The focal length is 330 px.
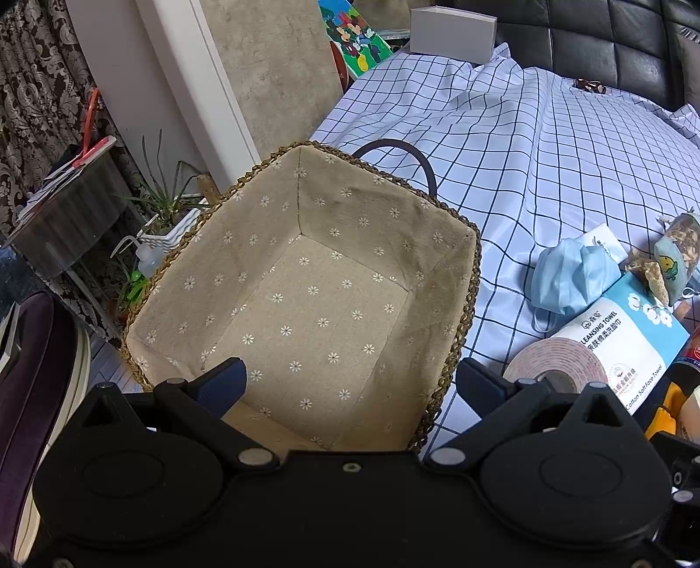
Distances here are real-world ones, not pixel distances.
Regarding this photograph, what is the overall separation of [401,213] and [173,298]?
0.625 ft

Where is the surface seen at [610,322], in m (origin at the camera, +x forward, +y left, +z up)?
(0.211, -0.217, -0.032)

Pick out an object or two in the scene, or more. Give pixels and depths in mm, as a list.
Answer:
- white box (453, 32): 547 mm
- woven basket (468, 279): 227 mm

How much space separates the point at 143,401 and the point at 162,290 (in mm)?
114

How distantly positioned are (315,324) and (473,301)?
0.131 metres

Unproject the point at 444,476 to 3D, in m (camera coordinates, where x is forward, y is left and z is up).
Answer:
(0.052, -0.017, -0.036)

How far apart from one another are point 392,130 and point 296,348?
15.54 inches

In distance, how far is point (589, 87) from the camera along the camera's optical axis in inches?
24.77

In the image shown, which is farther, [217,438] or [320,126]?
[320,126]

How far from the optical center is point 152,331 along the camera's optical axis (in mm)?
172

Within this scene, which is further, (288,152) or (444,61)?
(444,61)

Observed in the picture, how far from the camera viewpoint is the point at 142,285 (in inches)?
25.89

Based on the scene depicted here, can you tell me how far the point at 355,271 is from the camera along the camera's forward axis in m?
0.310

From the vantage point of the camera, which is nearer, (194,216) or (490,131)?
(490,131)

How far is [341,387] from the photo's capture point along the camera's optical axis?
0.831ft

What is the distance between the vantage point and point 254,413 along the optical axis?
0.743 feet

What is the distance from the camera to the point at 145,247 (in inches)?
20.16

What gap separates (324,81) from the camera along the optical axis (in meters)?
0.618
